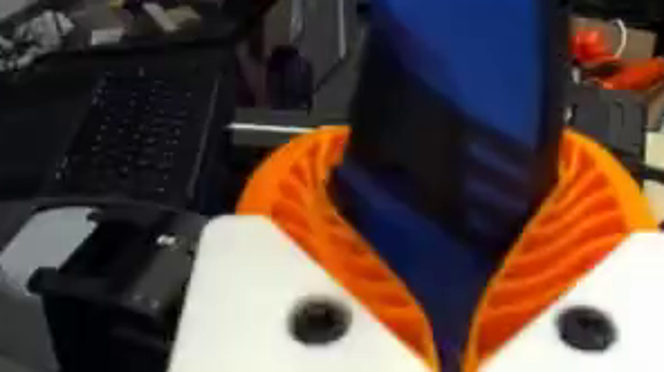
**How long would a straight line from the surface at column 21, row 63 to the surface at column 301, row 63 be? Use a full sentence.**
From the surface at column 21, row 63 to the surface at column 301, row 63 it is 2.631 m.

**Which one's further back, the surface at column 162, row 254 or the surface at column 160, row 72? Use a full sentence.**
Between the surface at column 162, row 254 and the surface at column 160, row 72, the one lying at greater depth is the surface at column 160, row 72.

**What's the camera depth reading for the surface at column 21, row 63? Use a full sentence.**
The picture puts the surface at column 21, row 63 at a depth of 3.228 m.

**For this image, determine the depth of the surface at column 88, row 70. Use a full sentence.**
In camera coordinates, the surface at column 88, row 70 has a depth of 1.018 m.

